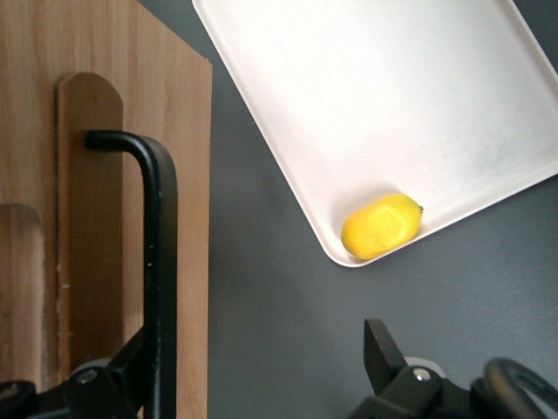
distant one of the spot at pixel (228, 21), the black handle at (159, 262)	The spot at pixel (228, 21)
the spot at pixel (210, 271) depth value	17 inches
the black handle at (159, 262) distance from the spot at pixel (405, 65)	13 inches
depth reading for the spot at pixel (248, 91)	15 inches
the spot at pixel (86, 227) z distance from camera	5 inches
nearer to lens (the spot at pixel (27, 258) / the spot at pixel (405, 65))	The spot at pixel (27, 258)
measured distance the spot at pixel (248, 91) to the spot at pixel (86, 227)	12 inches
